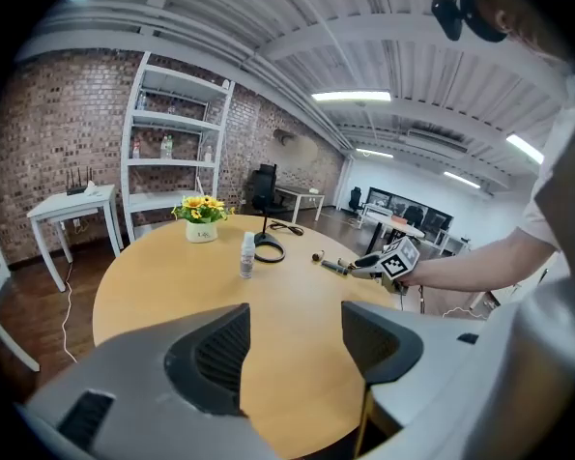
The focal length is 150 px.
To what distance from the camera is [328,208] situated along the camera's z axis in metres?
5.848

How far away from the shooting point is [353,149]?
4787 mm

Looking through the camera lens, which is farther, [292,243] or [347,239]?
[347,239]

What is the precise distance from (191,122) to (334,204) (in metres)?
5.942

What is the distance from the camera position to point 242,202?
2.754m

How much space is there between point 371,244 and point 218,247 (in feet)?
8.171

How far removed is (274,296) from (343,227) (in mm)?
3919

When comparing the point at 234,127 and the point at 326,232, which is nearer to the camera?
the point at 234,127

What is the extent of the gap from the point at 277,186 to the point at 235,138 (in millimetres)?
1293

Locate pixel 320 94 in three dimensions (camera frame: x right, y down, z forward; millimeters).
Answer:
(482, -2085, 1709)

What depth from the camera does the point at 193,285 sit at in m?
0.347

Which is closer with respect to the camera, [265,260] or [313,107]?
[265,260]

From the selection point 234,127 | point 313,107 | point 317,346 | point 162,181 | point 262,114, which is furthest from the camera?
point 313,107

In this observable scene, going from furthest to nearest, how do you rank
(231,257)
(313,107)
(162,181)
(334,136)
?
(334,136), (313,107), (162,181), (231,257)

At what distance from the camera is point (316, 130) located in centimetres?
357.3

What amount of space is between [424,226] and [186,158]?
6879 millimetres

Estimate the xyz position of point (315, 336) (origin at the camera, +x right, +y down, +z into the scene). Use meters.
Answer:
(0.061, 0.241, 0.283)

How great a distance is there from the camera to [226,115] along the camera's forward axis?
1332 mm

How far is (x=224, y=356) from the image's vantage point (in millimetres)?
73

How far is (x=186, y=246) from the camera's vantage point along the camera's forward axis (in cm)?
49.1

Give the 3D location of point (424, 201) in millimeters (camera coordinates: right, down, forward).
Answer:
(4874, -1013, 3941)

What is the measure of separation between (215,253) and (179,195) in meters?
1.646

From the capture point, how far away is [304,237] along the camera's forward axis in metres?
0.793
